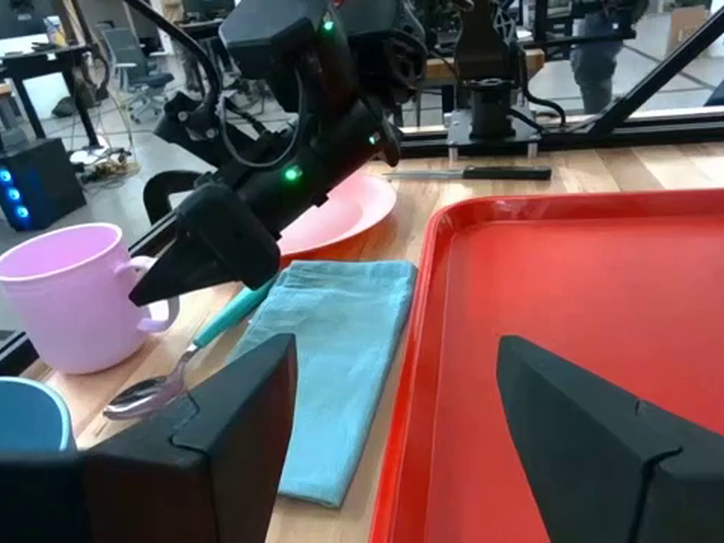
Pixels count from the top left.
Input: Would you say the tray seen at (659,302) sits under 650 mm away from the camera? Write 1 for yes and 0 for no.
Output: 1
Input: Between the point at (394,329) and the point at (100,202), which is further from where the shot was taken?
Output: The point at (100,202)
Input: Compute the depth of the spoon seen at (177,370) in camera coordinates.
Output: 343 mm
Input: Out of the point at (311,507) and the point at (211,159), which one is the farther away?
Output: The point at (211,159)
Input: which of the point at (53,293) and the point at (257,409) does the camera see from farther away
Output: The point at (53,293)
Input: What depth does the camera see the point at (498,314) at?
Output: 365 mm
